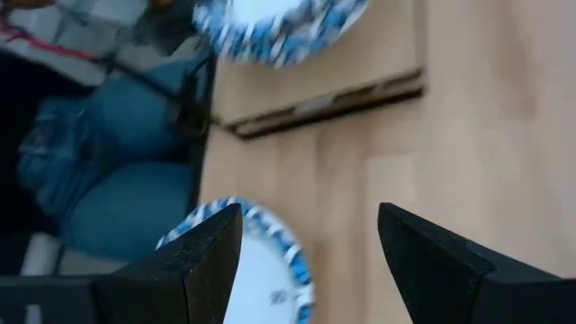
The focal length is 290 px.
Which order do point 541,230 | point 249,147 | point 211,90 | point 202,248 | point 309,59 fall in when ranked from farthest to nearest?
point 211,90 > point 249,147 > point 309,59 > point 541,230 > point 202,248

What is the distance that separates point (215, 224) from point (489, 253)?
70 millimetres

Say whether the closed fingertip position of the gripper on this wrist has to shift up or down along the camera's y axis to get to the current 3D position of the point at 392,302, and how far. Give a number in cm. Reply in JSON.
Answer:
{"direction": "down", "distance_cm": 9.3}

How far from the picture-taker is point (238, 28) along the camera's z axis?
0.236 meters

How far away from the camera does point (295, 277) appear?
0.756ft

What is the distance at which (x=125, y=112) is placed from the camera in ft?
1.923

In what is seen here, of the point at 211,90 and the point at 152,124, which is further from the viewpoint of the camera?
the point at 152,124

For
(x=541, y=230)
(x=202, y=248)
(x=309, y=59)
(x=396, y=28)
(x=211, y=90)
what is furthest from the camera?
(x=211, y=90)

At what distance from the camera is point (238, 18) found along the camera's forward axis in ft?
0.790

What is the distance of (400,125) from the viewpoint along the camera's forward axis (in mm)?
270

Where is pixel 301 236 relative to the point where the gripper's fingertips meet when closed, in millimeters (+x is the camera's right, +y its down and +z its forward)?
(4, 51, 173)

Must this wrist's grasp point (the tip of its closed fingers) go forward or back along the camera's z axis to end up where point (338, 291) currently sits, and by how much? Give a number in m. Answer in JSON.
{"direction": "forward", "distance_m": 0.143}

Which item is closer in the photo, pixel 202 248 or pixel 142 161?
pixel 202 248

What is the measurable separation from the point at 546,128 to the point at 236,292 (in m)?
0.302

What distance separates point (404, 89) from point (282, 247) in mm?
177

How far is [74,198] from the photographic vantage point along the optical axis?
585 mm

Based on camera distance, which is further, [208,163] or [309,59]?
[208,163]

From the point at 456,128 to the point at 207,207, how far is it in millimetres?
249

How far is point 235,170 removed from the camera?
339 millimetres

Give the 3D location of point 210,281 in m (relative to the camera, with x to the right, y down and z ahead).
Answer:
(-0.019, 0.029, 0.072)

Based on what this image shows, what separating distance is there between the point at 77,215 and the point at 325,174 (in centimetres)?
54.8

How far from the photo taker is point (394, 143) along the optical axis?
0.877 feet

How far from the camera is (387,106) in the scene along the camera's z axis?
28.0 cm

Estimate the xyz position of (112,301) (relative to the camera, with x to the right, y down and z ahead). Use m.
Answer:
(-0.022, 0.018, 0.037)

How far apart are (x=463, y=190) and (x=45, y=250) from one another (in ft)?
2.518

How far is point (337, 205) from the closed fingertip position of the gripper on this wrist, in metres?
0.171

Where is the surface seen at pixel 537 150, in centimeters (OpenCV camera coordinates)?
(19.1, -1.0, 21.9)
